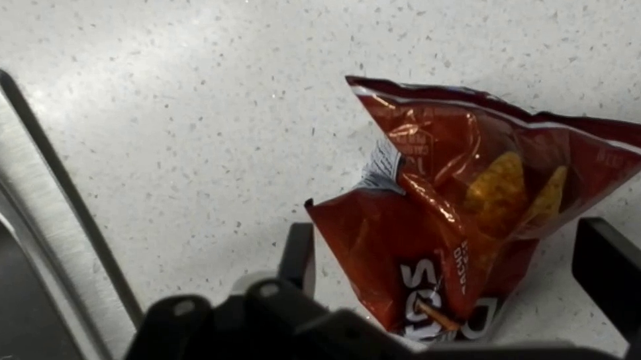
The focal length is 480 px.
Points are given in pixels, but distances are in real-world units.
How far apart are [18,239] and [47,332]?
205 mm

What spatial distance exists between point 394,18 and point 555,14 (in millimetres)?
75

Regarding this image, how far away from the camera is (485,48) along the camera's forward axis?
0.23 meters

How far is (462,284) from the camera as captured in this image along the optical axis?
0.18m

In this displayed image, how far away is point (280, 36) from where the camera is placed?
24.0cm

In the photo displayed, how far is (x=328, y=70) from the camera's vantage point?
0.24m

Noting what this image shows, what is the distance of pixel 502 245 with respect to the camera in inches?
6.38

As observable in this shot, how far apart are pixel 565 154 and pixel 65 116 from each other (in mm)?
243

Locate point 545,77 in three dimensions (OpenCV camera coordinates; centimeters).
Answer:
(10.8, -4.9, 22.5)

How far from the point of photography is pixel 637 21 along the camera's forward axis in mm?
215

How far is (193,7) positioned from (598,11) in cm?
19.3

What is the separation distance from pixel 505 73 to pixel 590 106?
4.4 centimetres

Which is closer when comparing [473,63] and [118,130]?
[473,63]

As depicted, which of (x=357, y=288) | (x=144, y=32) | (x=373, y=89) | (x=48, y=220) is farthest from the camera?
(x=48, y=220)

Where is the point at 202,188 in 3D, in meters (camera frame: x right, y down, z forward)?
(-0.062, 0.005, 0.261)

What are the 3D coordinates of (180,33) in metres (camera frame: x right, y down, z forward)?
(-0.069, -0.073, 0.247)

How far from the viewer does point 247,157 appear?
25.4cm

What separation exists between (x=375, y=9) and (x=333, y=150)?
71 mm

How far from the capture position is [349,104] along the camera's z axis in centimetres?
24.1

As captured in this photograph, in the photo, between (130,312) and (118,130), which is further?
(130,312)

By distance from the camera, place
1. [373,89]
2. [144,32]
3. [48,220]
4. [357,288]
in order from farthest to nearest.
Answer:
1. [48,220]
2. [144,32]
3. [357,288]
4. [373,89]

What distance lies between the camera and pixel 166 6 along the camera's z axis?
0.24 meters
